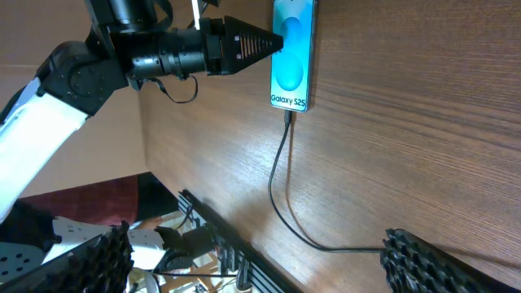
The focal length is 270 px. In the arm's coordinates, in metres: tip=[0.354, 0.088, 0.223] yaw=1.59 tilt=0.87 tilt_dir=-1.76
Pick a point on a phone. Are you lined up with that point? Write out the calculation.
Phone: at (294, 11)
Going straight down, the gripper lands at: (451, 141)
Offset right in the image ≈ -0.193 m
Offset up in the image ≈ 0.136 m
Image right, in the arm's axes = (cos(yaw), sin(yaw)) = (cos(1.59), sin(1.59)) = (-0.019, 1.000)
Image up, in the arm's axes = (-sin(yaw), cos(yaw)) = (-1.000, -0.019)
Move = offset right * image right + offset up * image up = -0.193 * (-0.019, 1.000) + 0.136 * (-1.000, -0.019) = (-0.132, -0.196) m
Goal = tip + move = (0.354, 0.088) + (-0.132, -0.196) = (0.222, -0.108) m
Distance to move = sqrt((-0.132)^2 + (-0.196)^2) = 0.236 m
Lined up (within 0.02 m)? 0.236 >= 0.02, so no
